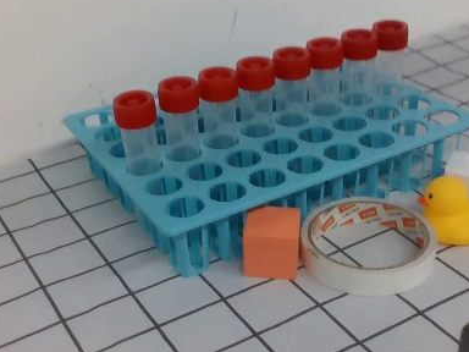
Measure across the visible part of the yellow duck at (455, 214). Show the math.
True size ~ 3.6 cm
Opposite edges: (439, 238), (468, 196)
Size in pixels = sqrt((468 - 439)**2 + (238 - 196)**2) = 51 px
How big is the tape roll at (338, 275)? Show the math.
True size ~ 9.0 cm
Opposite edges: (302, 246), (436, 246)
Size in pixels = 436 - 302 = 134 px
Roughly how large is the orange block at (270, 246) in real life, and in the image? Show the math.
True size ~ 4.7 cm
Opposite edges: (269, 277), (273, 207)
Size in pixels = sqrt((273 - 269)**2 + (277 - 207)**2) = 70 px
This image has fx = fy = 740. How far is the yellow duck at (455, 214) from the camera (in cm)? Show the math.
Depth = focal length * true size / size in pixels = 740 * 3.6 / 51 = 52.2 cm
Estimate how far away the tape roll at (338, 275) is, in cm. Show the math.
Depth = focal length * true size / size in pixels = 740 * 9.0 / 134 = 49.7 cm
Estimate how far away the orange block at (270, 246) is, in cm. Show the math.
Depth = focal length * true size / size in pixels = 740 * 4.7 / 70 = 49.7 cm
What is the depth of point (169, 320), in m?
0.473
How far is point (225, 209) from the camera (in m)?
0.495
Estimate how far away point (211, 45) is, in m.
0.738
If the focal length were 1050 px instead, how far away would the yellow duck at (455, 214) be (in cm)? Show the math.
Depth = focal length * true size / size in pixels = 1050 * 3.6 / 51 = 74.1 cm
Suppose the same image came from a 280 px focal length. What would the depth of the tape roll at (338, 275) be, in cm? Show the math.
Depth = focal length * true size / size in pixels = 280 * 9.0 / 134 = 18.8 cm
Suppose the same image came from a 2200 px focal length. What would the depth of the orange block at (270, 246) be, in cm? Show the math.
Depth = focal length * true size / size in pixels = 2200 * 4.7 / 70 = 147.7 cm
